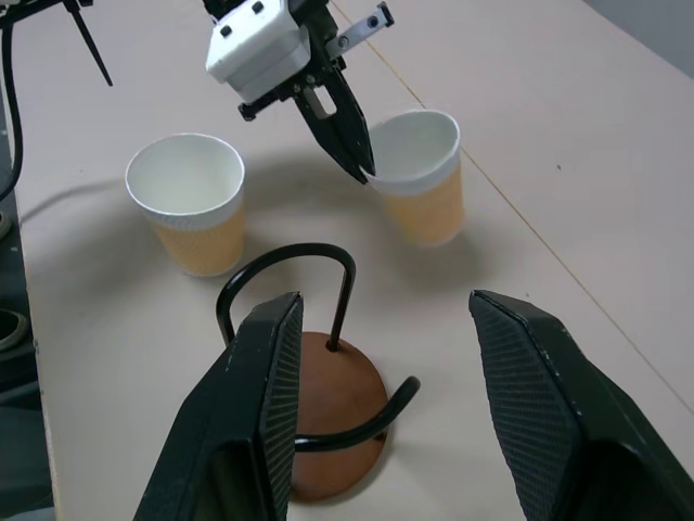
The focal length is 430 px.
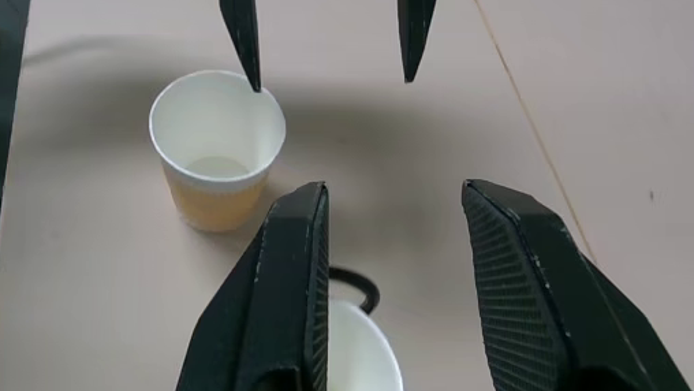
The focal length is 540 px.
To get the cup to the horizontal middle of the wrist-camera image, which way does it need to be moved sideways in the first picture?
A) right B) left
A) right

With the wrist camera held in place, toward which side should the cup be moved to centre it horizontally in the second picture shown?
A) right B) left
A) right

